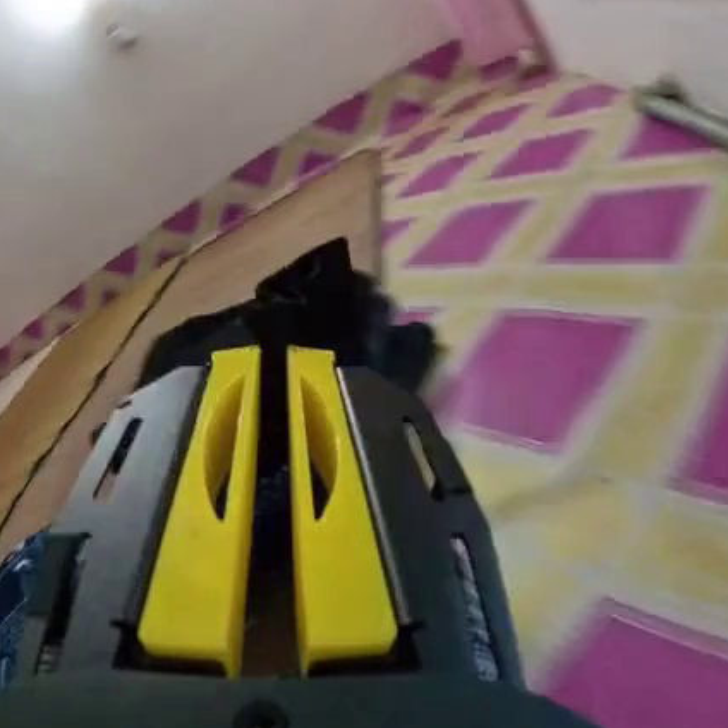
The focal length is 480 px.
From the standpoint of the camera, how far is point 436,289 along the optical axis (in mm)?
772

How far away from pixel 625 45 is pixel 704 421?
0.952 meters

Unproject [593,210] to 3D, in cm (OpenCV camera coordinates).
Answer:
(36.4, -23.2, 70.7)

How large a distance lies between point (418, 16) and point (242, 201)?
110.0 centimetres

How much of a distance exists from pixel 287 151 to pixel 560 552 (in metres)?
1.970

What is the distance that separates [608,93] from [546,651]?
3.953ft

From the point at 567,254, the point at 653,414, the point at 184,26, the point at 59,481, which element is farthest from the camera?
the point at 184,26

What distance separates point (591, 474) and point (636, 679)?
18.1cm

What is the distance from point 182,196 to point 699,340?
214.0 centimetres

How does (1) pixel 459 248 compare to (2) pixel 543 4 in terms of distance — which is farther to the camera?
(2) pixel 543 4

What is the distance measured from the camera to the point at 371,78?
180.2 cm

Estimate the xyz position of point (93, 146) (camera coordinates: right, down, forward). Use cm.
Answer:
(-122.6, -102.2, 189.4)

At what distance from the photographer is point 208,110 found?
1.849m

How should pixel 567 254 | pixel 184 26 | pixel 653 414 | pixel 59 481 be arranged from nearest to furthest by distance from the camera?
pixel 653 414
pixel 567 254
pixel 59 481
pixel 184 26

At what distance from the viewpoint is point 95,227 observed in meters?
2.129

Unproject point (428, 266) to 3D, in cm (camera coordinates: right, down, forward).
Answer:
(11.5, -16.8, 84.5)

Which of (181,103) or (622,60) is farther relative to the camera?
(181,103)

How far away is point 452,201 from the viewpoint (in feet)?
3.307

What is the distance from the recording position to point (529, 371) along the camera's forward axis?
0.541m

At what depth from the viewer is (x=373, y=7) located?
1.633m

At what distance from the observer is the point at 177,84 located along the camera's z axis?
1.770 metres

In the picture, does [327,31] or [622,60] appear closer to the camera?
[622,60]

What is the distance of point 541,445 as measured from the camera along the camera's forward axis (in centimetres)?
46.2
